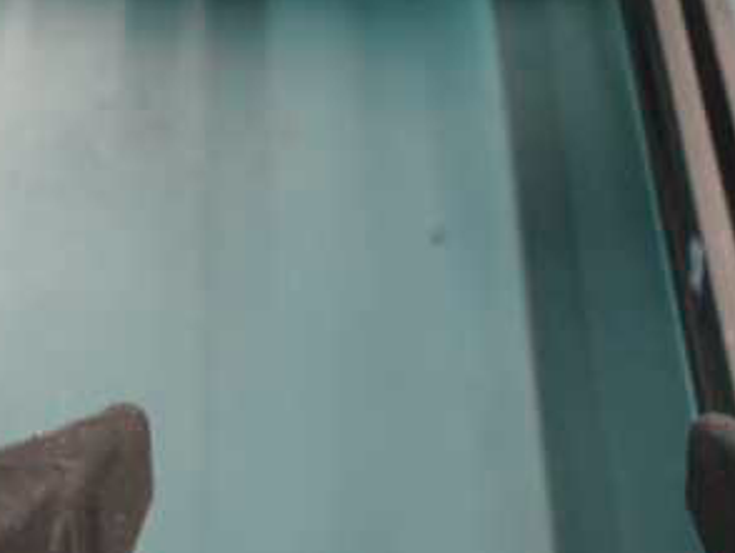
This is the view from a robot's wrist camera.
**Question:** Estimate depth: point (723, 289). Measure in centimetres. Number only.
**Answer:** 29.8

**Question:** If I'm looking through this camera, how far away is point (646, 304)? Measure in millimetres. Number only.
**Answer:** 346

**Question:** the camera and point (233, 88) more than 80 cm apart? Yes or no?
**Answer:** No

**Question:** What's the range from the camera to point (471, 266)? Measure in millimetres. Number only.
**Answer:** 348

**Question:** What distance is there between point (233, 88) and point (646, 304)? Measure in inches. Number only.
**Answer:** 4.4

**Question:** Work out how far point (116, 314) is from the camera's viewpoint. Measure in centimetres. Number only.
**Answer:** 32.7

